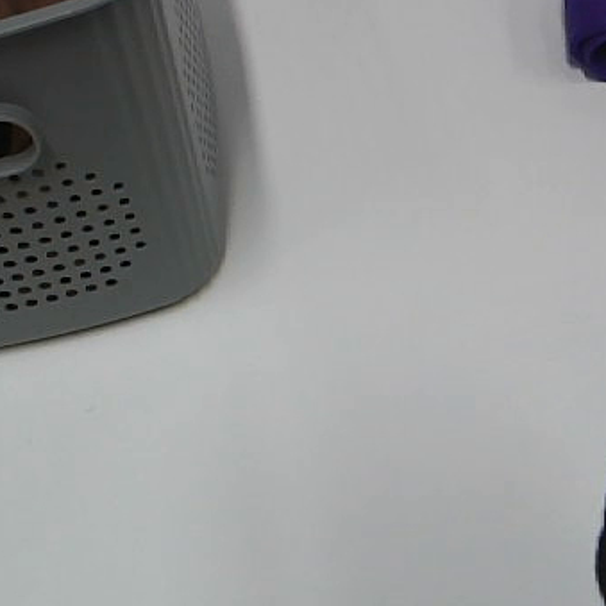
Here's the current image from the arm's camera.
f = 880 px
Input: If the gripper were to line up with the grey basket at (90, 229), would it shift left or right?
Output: left
